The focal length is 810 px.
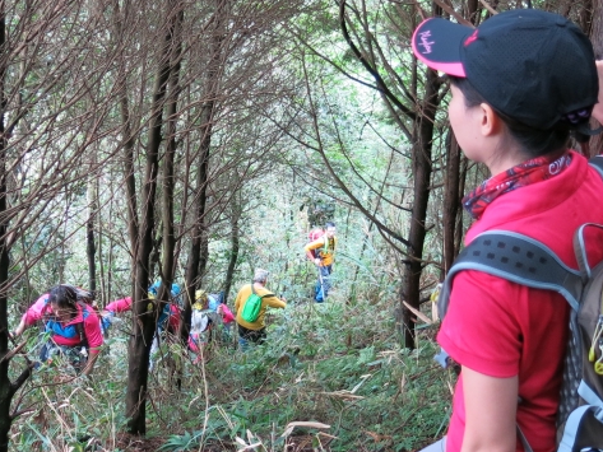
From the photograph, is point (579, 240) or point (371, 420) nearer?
point (579, 240)

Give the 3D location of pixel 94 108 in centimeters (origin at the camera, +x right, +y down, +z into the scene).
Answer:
(-85, -48, 327)

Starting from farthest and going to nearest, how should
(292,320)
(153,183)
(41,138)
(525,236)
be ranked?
1. (292,320)
2. (153,183)
3. (41,138)
4. (525,236)

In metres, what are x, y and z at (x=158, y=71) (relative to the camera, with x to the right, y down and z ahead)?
(-0.77, -0.84, 4.30)

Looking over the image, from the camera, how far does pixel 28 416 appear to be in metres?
4.65

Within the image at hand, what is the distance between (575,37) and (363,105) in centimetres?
1187

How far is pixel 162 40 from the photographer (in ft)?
13.6

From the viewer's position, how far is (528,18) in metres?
1.47

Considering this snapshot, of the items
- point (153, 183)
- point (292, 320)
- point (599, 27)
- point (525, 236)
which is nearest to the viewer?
point (525, 236)

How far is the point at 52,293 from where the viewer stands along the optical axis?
17.1ft

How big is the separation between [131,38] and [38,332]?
69.9 inches

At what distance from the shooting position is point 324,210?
11909mm

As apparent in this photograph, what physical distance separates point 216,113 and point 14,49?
8.07 feet

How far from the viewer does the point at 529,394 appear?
1475mm

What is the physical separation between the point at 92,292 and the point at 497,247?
208 inches

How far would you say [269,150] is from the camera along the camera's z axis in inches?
290

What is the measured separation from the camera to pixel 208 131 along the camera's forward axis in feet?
18.2

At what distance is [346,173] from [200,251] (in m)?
6.43

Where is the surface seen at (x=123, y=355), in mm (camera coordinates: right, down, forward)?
(-1459, 1046, 6669)

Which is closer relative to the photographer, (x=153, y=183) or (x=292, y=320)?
(x=153, y=183)

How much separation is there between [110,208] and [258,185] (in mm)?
4605

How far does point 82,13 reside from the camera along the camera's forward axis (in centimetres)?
357
